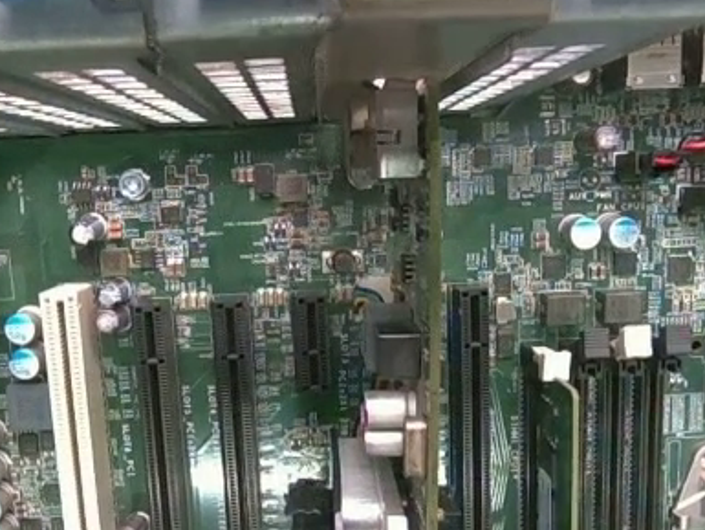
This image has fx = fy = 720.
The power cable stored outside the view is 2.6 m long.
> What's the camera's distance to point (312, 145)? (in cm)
18.6cm
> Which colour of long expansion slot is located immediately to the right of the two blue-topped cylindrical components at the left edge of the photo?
The white slot
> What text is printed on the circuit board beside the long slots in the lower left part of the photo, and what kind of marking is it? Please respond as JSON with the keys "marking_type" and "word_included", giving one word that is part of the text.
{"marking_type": "printed label", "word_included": "SLOT"}
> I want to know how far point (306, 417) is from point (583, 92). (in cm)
11.1cm
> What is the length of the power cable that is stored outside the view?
2.6 m
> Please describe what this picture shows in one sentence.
The picture shows the inside of a computer, with a green circuit board carrying expansion slots and many small electronic components beneath a metal frame with ventilation openings.
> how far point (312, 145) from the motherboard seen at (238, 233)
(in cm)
2.9cm
